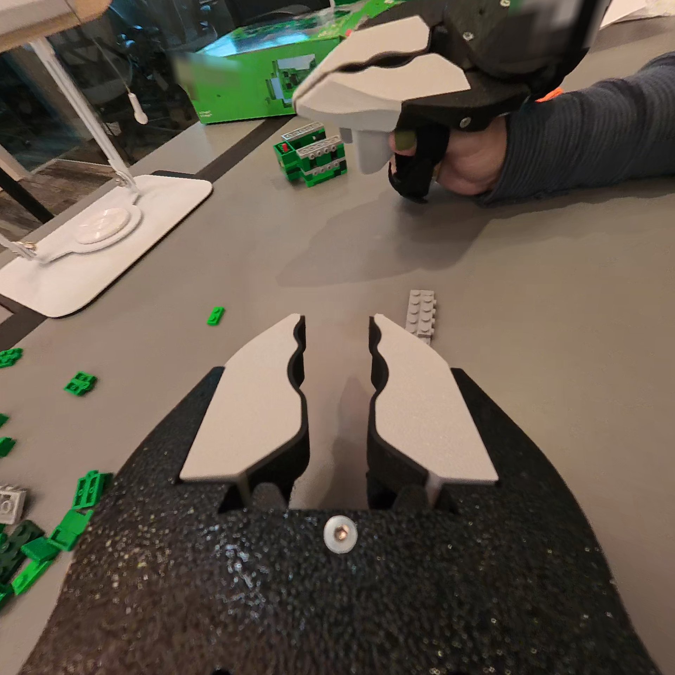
What's the depth of point [188, 117] in this frame? Give it in centimetres. Round it.
=> ~268 centimetres.
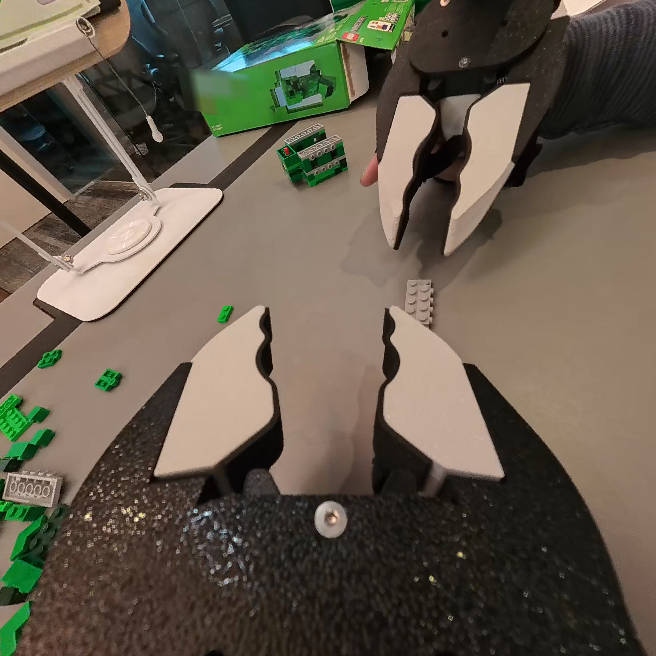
What's the depth of point [325, 357] in this frame? Give it in centimetres. Round it.
=> ~19 centimetres.
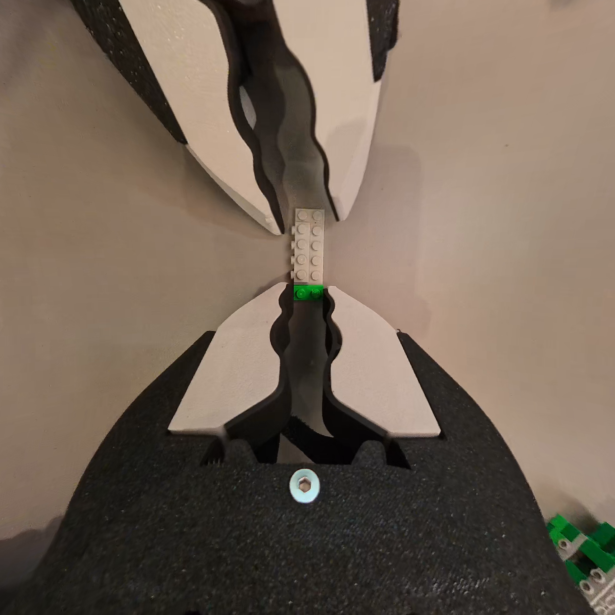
What's the depth of point [282, 196] in this frame? Give it in centimetres. Round it.
=> ~14 centimetres.
